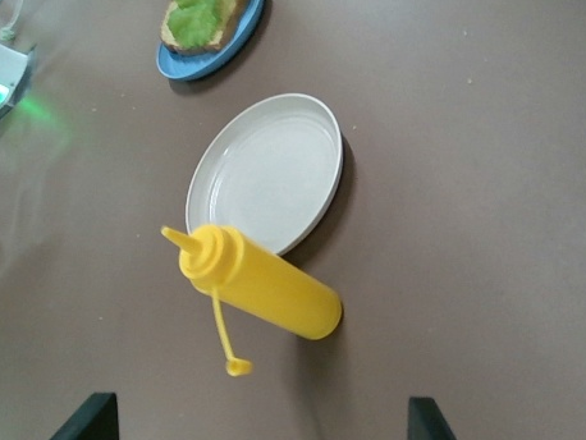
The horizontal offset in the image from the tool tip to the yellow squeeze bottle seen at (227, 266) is three centimetres to the left.
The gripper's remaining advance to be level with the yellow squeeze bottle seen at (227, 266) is sixteen centimetres.
